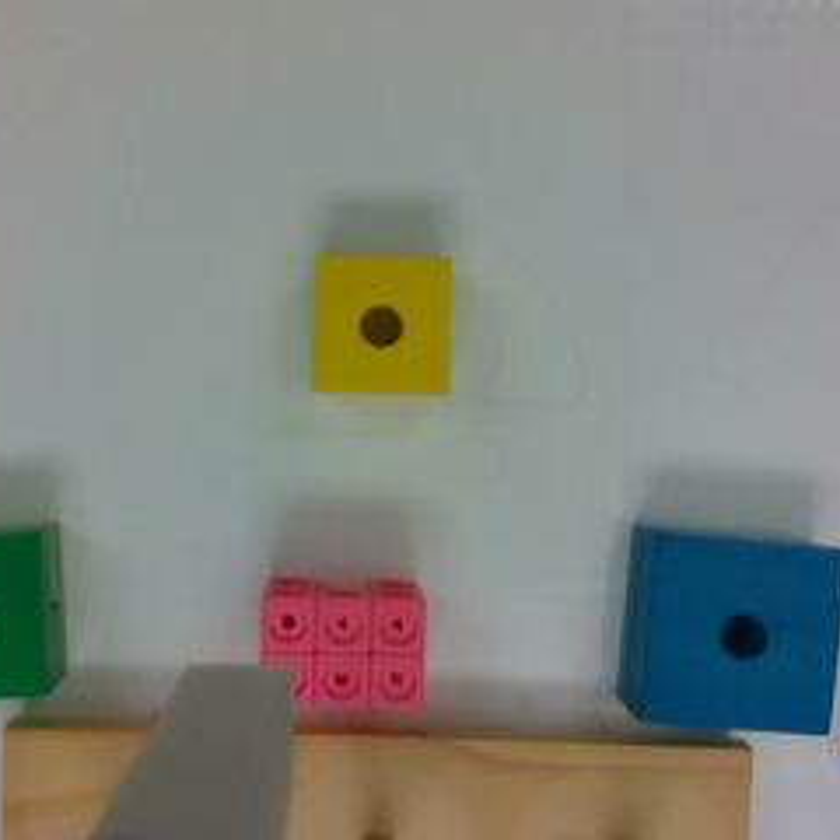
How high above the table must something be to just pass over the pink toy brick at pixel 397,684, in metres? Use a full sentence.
Measured up from the table, the highest point of the pink toy brick at pixel 397,684 is at 0.037 metres.

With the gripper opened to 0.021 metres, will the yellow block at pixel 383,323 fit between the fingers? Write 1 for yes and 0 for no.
0

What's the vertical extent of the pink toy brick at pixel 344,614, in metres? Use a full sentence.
The pink toy brick at pixel 344,614 stands 0.036 metres high.

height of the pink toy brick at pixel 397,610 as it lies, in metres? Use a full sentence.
As it sits, the pink toy brick at pixel 397,610 is 0.037 metres tall.

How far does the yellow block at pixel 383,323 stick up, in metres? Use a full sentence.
As it sits, the yellow block at pixel 383,323 is 0.028 metres tall.

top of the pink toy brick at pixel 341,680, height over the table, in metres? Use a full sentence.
Measured up from the table, the highest point of the pink toy brick at pixel 341,680 is at 0.036 metres.

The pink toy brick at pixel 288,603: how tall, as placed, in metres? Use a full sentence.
The pink toy brick at pixel 288,603 stands 0.035 metres high.

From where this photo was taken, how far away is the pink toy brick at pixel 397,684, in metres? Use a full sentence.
The camera sees the pink toy brick at pixel 397,684 at a depth of 0.382 metres.

